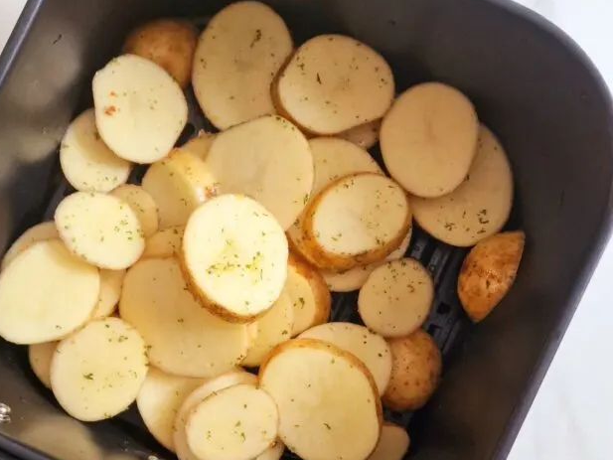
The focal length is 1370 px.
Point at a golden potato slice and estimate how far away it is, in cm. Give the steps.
Location: (234, 257)
Edges: (222, 196), (247, 321)
Apparent size = sqrt((247 - 222)^2 + (321 - 196)^2) = 127 px
Real size ≈ 5.1 cm
Depth = focal length * real size / apparent size = 1370 * 5.1 / 127 = 55.0 cm
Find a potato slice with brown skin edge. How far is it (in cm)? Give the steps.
Location: (489, 272)
Edges: (467, 312), (514, 230)
Apparent size = sqrt((514 - 467)^2 + (312 - 230)^2) = 95 px
Real size ≈ 3.7 cm
Depth = focal length * real size / apparent size = 1370 * 3.7 / 95 = 53.4 cm
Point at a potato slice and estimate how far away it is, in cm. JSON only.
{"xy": [323, 402], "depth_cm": 54.1}
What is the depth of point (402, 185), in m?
0.562
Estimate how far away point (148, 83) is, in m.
0.554
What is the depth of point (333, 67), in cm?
55.6
